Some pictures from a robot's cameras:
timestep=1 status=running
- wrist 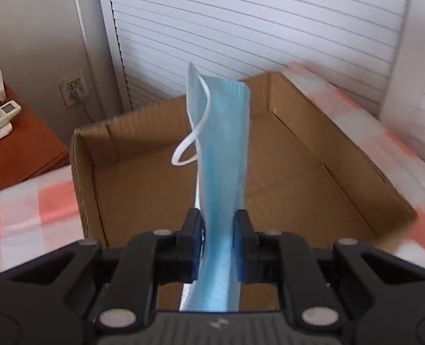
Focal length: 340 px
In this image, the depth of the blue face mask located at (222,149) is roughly 15.1 cm.
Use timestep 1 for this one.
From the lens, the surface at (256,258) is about 10.0 cm away.
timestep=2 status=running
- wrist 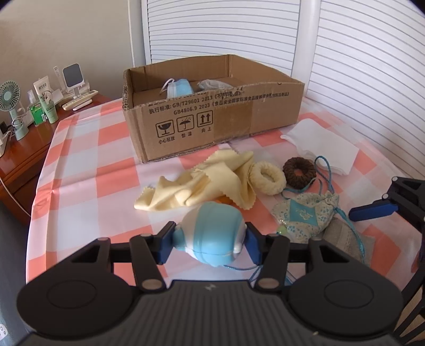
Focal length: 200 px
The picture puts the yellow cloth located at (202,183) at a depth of 18.5 cm.
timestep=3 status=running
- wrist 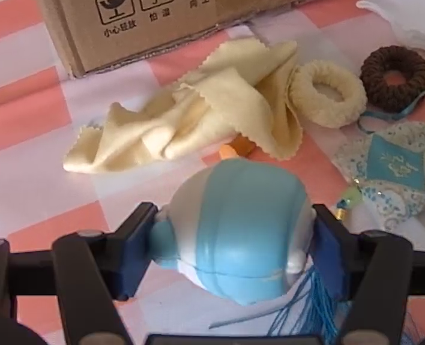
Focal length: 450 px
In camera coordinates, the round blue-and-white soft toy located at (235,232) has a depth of 12.5 cm.
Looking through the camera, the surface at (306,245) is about 13.1 cm away.
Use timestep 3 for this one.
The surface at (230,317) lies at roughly 18.0 cm from the camera.
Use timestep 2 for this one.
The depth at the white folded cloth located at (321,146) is 25.9 cm.
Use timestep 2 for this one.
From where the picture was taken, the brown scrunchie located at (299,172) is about 22.6 cm away.
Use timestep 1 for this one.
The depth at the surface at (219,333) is 6.0 cm.
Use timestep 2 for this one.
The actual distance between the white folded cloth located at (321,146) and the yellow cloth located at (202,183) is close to 19.7 cm.
